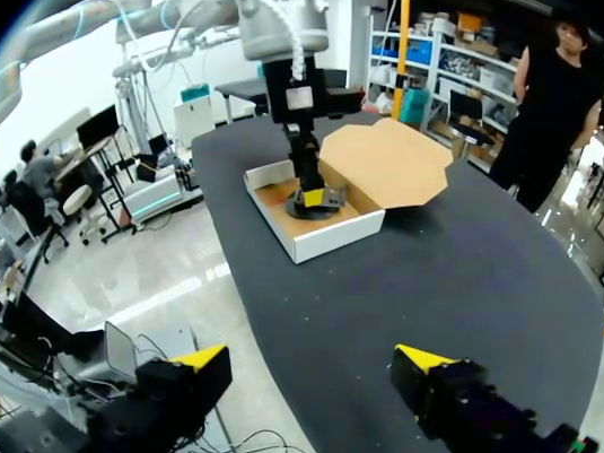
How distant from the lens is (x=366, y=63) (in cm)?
293.1

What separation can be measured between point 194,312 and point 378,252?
3.422ft

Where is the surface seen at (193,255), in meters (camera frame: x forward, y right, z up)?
(1.329, -0.661, -0.163)

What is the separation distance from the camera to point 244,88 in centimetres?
152.2

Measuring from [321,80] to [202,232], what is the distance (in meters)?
1.440

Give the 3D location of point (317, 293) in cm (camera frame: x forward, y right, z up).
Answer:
(27.0, 1.9, -7.8)

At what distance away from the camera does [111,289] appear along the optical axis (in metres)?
1.138

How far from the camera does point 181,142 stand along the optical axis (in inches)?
101.53

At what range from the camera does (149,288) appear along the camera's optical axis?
3.762 ft

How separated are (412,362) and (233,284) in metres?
1.196

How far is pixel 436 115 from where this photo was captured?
253.9 centimetres

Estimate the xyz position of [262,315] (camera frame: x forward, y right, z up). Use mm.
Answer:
(250, -45, -99)

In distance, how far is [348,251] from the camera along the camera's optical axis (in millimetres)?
317

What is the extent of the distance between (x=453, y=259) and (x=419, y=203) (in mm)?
102

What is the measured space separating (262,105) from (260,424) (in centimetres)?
165.2

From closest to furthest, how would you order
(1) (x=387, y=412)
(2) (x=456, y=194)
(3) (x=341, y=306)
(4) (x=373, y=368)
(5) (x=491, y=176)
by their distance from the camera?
(1) (x=387, y=412) < (4) (x=373, y=368) < (3) (x=341, y=306) < (2) (x=456, y=194) < (5) (x=491, y=176)

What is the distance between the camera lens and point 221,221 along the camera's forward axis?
14.74 inches

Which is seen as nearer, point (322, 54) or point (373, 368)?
point (373, 368)

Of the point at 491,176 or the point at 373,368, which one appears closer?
the point at 373,368

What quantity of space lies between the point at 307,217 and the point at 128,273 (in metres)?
1.484

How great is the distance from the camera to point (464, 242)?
0.328 m

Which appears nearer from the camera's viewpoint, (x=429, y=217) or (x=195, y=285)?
(x=429, y=217)

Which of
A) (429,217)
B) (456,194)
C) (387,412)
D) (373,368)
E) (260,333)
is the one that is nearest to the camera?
(387,412)
